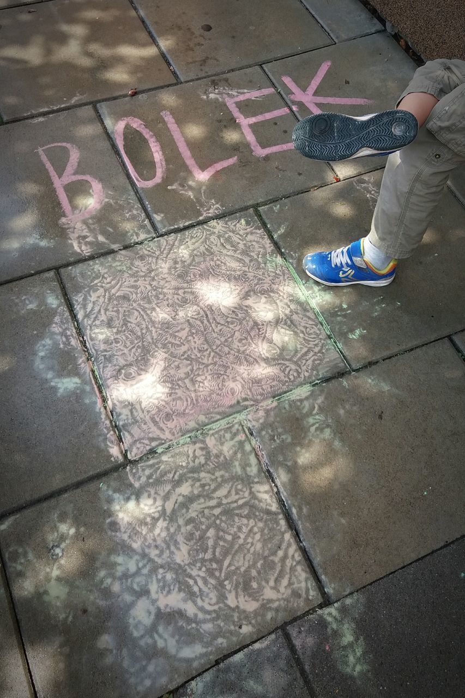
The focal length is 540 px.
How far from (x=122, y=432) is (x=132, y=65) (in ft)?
7.04

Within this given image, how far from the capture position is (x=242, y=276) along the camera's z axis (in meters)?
2.41

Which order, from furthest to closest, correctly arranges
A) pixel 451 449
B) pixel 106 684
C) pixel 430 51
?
pixel 430 51, pixel 451 449, pixel 106 684

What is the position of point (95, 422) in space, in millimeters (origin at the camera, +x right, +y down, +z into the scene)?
(-524, 280, 2066)

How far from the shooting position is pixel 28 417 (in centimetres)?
207

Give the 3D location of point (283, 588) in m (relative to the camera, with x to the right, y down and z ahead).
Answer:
(0.17, 0.81, 1.83)

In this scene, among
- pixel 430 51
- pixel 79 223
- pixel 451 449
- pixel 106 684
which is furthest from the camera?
pixel 430 51

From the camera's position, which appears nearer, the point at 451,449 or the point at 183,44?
the point at 451,449

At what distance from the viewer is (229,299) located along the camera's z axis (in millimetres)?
2346

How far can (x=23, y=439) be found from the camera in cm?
203

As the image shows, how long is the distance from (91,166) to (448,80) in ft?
5.41

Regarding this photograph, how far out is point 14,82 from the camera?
2930mm

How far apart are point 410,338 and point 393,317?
0.39ft

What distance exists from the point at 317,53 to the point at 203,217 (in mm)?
1373

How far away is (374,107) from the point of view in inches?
115

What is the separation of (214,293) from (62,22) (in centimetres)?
207

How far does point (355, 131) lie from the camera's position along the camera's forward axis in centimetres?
180

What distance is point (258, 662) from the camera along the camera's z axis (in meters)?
1.73

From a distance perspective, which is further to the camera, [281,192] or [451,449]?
[281,192]

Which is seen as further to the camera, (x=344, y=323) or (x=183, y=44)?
(x=183, y=44)

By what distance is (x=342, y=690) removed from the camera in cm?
171

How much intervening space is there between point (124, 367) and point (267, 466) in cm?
69

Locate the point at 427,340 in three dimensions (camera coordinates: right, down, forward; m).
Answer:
(0.83, -0.04, 2.29)
